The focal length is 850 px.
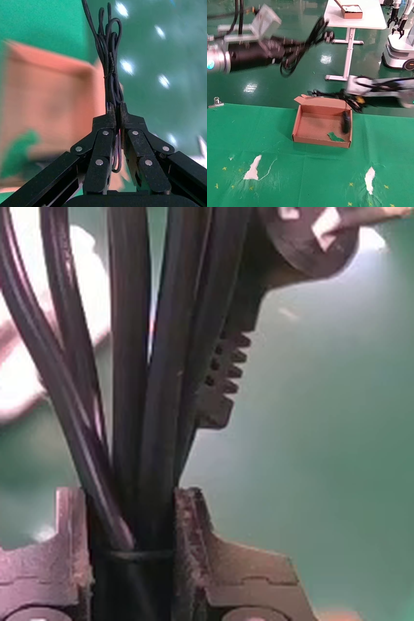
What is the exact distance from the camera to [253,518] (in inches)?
73.54

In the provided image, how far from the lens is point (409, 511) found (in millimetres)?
1799

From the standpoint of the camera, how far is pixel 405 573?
167.7cm

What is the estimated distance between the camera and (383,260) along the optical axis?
8.455 ft

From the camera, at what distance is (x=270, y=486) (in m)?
1.946

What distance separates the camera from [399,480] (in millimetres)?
1877

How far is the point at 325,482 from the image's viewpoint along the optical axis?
1916mm

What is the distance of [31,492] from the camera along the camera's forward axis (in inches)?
81.41

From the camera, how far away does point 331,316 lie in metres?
2.421
